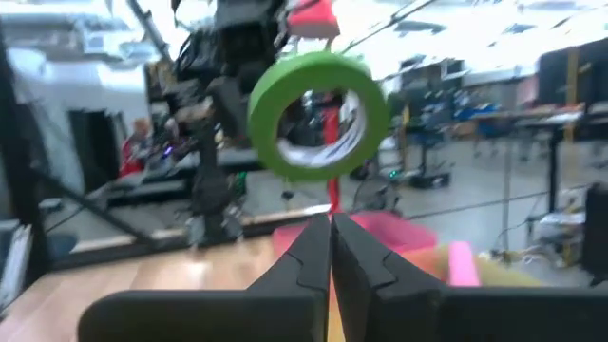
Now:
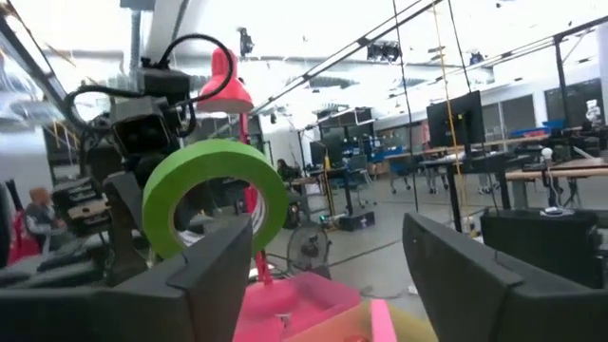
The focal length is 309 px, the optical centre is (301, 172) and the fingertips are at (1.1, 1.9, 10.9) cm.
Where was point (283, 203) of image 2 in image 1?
[382, 122]
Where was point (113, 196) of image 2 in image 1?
[217, 100]
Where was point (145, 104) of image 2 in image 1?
[250, 9]
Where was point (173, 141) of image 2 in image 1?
[271, 52]
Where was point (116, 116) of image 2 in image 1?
[221, 19]
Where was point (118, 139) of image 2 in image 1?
[221, 44]
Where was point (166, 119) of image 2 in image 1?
[267, 27]
